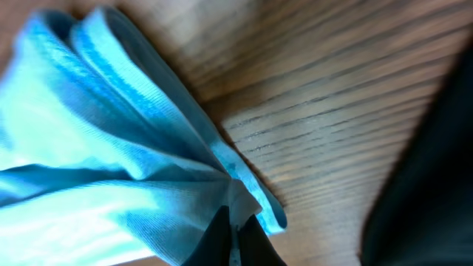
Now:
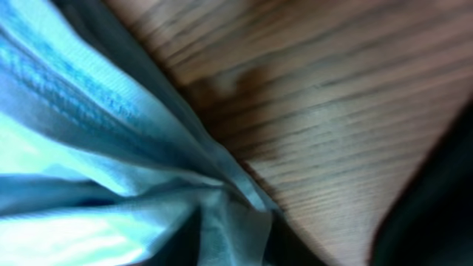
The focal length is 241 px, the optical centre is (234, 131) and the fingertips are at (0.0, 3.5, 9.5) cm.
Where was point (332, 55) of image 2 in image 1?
[319, 79]
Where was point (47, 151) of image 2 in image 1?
[92, 145]
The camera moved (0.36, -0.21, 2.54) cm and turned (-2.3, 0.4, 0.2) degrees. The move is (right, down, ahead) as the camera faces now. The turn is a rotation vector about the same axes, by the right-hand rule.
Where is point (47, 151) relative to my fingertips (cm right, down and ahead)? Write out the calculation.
In image 1: (92, 145)
Lens distortion: small
Without the rotation = (92, 145) rotated by (2.3, -0.4, -0.2) degrees = (90, 136)
Disparity in x = 90 - 47 = 43 px
Pixels from centre = 90 - 234 = -144 px
Depth = (focal length × move right - pixels from centre × move ahead) / disparity = (241 × 0.36 - (-144) × 2.54) / 43 = (86.76 - (-365.76)) / 43 = 452.52 / 43 = 10.5 cm
Right of the camera ≈ -8.3 cm
Down from the camera ≈ 0.9 cm
Offset = (right, down, depth) - fingertips = (-8.3, 0.9, 10.5) - (0.0, 3.5, 9.5) = (-8.3, -2.6, 1.0) cm
Between the fingers? no
